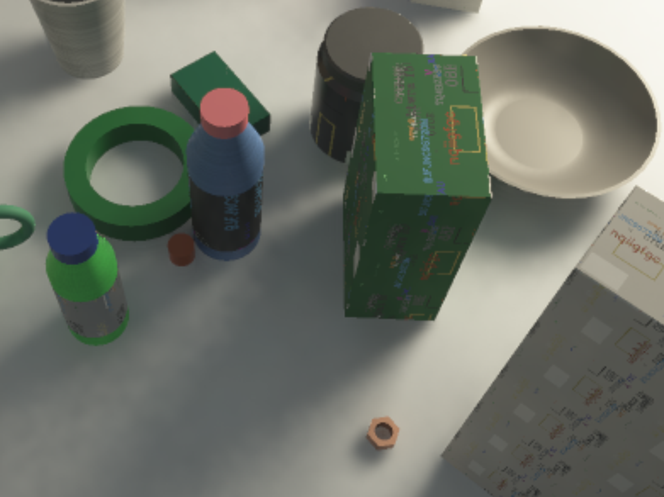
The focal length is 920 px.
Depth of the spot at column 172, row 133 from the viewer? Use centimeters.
71.5 cm.
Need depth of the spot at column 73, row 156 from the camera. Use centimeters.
69.7 cm.
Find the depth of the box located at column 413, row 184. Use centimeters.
53.3 cm.
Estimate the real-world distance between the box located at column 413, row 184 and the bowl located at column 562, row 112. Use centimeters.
29.6 cm.
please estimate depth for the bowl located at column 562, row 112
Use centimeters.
78.1 cm.
